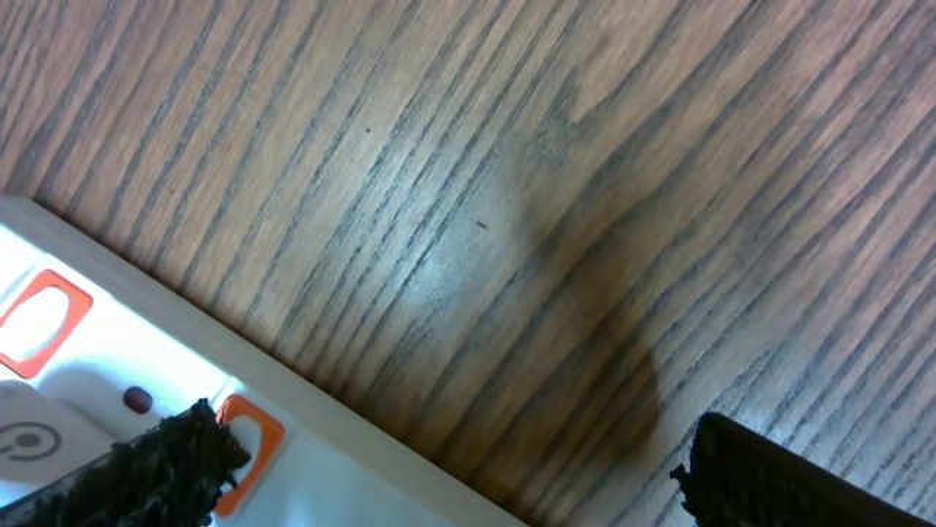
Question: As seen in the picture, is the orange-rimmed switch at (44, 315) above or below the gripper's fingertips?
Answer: above

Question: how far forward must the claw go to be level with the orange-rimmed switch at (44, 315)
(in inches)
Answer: approximately 0.8 inches

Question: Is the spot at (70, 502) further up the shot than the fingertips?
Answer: no

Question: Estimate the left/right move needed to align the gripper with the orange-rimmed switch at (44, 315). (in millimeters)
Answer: 96 millimeters to the left

